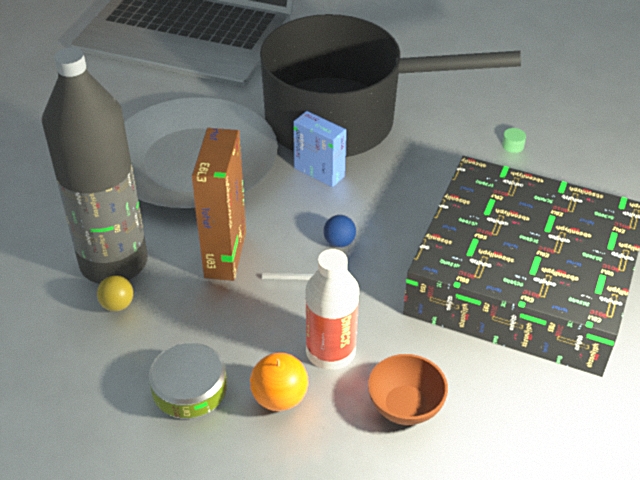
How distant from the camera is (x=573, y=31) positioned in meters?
1.592

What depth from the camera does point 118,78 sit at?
1.490m

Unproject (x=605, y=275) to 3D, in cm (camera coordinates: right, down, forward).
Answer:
(33.0, 4.1, 109.4)

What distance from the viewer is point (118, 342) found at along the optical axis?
1.119 metres

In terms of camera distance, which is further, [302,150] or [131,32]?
[131,32]

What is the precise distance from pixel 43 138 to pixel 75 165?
0.372 metres

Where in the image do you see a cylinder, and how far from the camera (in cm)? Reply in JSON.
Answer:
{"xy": [514, 140], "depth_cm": 135.6}

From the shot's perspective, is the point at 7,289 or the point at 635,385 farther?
the point at 7,289

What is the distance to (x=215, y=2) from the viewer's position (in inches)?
64.02

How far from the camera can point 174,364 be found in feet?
3.456

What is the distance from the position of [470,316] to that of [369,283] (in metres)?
0.145

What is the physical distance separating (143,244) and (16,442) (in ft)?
0.953

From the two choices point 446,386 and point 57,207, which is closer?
point 446,386

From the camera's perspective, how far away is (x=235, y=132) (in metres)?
1.123

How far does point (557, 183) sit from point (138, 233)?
532 mm

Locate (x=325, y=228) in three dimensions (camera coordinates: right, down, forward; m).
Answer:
(0.007, -0.015, 1.213)

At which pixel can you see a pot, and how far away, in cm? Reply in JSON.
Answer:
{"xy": [344, 68], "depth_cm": 147.2}

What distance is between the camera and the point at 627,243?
1130mm

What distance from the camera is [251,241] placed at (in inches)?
48.76
